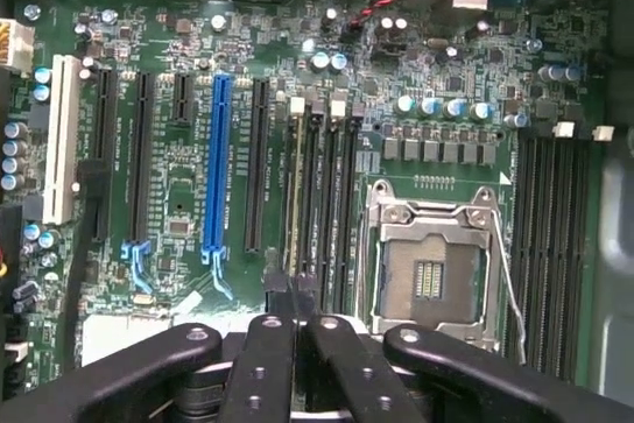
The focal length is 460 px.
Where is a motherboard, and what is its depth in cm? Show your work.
Pixel: (218, 146)
Edges: (6, 189), (517, 175)
Size in the image = √((517 − 6)² + (189 − 175)²) = 511 px
True size ≈ 27.5 cm
Depth = focal length × true size / size in the image = 460 × 27.5 / 511 = 24.8 cm
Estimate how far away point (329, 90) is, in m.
0.248
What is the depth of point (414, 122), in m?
0.248
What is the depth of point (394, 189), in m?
0.248
